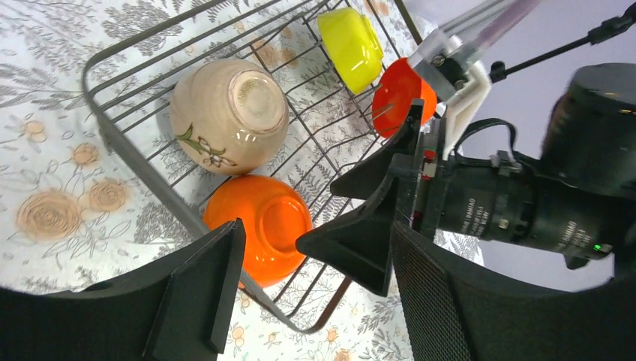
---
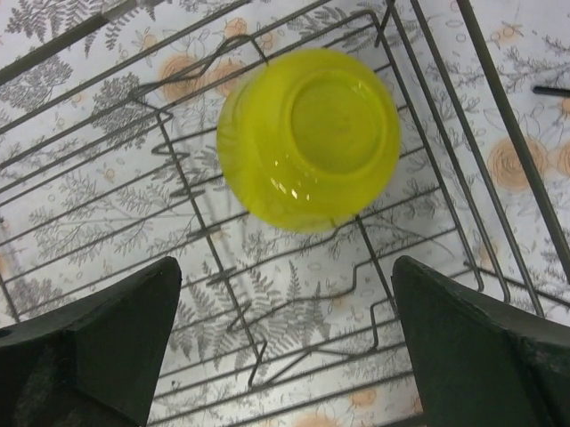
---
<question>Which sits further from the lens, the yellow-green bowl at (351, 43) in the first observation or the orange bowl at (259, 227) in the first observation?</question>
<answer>yellow-green bowl</answer>
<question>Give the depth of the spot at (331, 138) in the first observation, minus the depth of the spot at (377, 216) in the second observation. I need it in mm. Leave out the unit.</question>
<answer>175</answer>
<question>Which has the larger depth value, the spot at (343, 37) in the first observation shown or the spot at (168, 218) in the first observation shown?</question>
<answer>spot at (343, 37) in the first observation shown</answer>
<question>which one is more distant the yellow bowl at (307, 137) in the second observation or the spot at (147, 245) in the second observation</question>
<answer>spot at (147, 245) in the second observation</answer>
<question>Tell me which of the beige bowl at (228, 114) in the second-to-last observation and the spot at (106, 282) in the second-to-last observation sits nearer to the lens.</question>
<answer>spot at (106, 282) in the second-to-last observation</answer>
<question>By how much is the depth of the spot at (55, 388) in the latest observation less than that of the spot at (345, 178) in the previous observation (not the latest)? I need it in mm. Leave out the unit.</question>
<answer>248</answer>
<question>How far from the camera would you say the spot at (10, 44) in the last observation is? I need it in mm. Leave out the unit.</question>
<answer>337</answer>
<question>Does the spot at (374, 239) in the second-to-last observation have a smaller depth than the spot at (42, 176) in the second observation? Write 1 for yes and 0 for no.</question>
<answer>1</answer>
